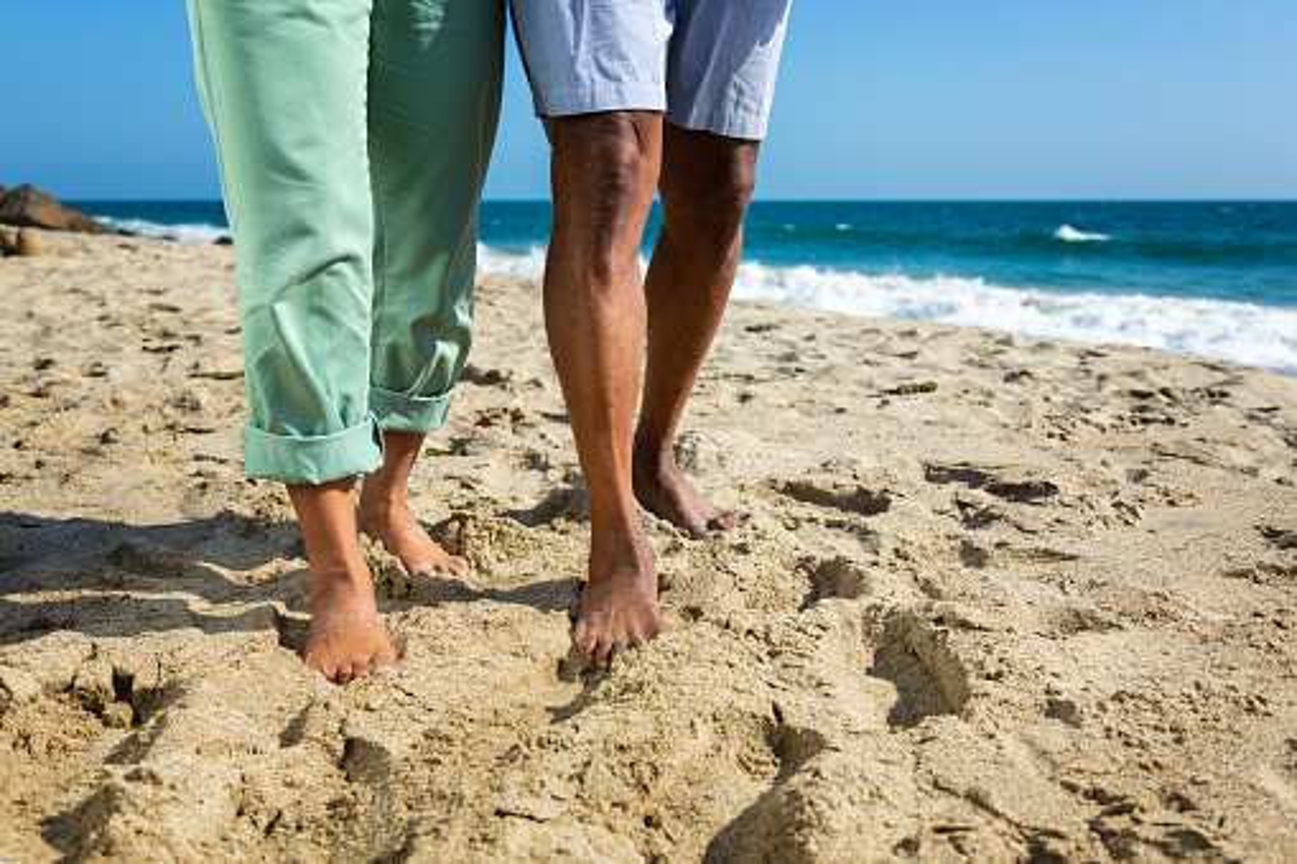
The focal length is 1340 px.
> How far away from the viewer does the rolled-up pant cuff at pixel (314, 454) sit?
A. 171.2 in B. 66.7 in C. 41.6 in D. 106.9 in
B
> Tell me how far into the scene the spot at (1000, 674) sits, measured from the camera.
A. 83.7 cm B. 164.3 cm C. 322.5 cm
B
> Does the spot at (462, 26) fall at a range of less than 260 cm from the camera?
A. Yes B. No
A
